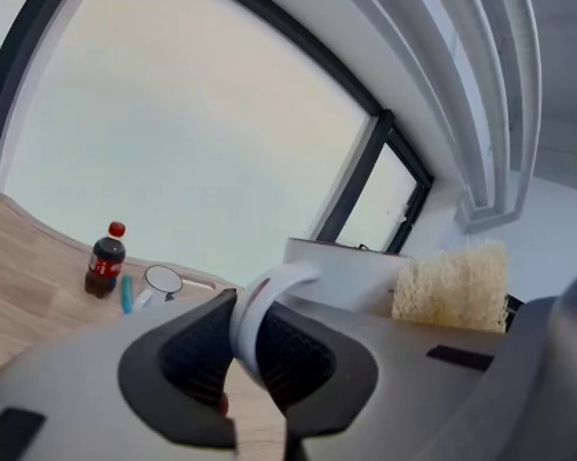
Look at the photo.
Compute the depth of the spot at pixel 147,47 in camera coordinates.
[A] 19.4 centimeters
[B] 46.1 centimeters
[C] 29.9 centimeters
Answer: [B]
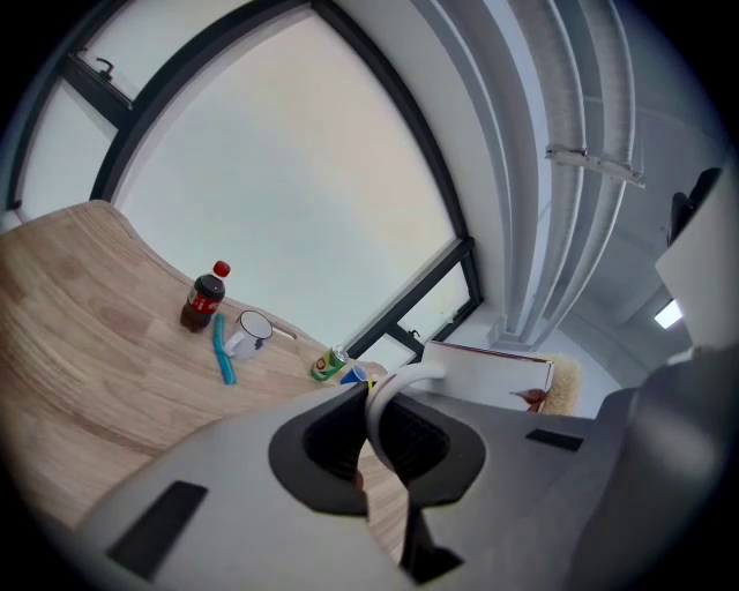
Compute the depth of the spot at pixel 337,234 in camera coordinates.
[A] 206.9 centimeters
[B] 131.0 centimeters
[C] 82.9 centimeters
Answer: [C]
